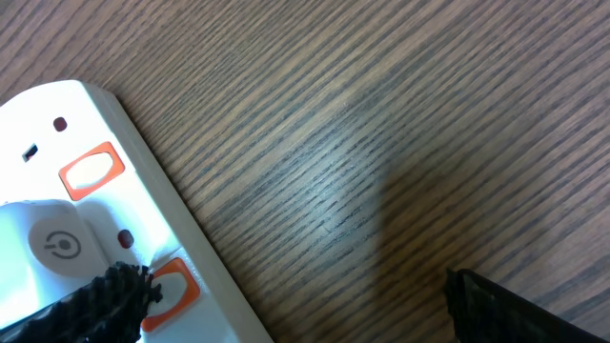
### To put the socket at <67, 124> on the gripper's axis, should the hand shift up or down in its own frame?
Up

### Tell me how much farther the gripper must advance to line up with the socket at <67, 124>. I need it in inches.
1.8 inches

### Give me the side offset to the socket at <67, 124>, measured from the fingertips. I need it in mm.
Left by 93 millimeters

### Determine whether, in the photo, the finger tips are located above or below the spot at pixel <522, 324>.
Above

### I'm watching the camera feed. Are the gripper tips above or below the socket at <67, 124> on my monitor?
Below

